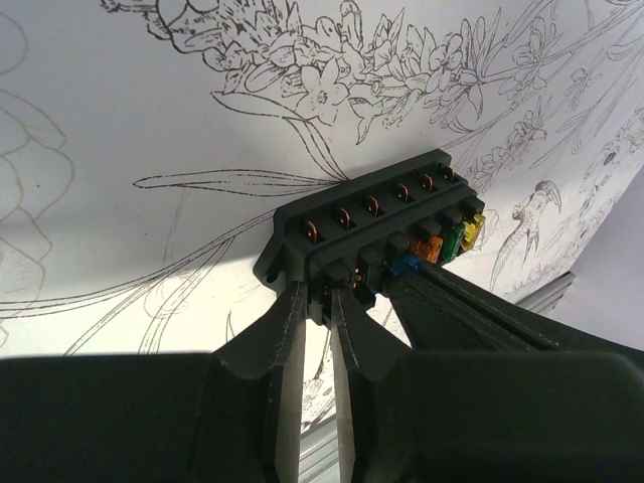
Q1. From this vantage point, how far off is point (x=366, y=141)? A rough figure will do.
A1. 16 cm.

Q2. what is distance of point (x=264, y=307) to the camera
A rough figure will do.
A2. 18 cm.

Q3. what is distance of point (x=466, y=107) to the camera
A rough figure will do.
A3. 18 cm.

Q4. What depth would a depth sensor at the camera report for point (x=445, y=35)? A rough figure will do.
A4. 15 cm.

Q5. Can you tell how far point (x=471, y=15) is from the camera? A rough figure will do.
A5. 15 cm.

